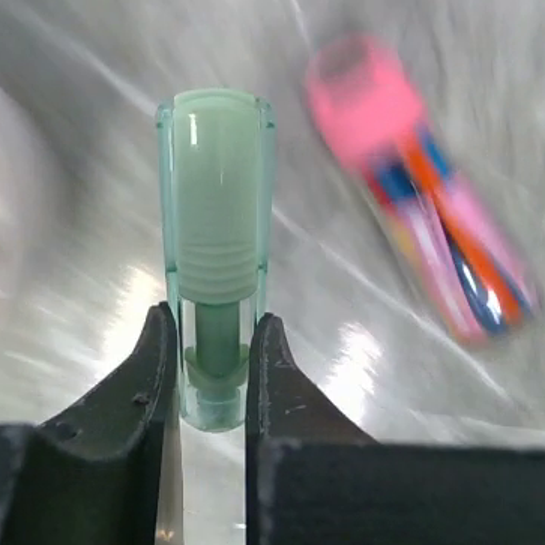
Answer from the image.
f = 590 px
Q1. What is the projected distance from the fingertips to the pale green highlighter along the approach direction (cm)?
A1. about 2.2 centimeters

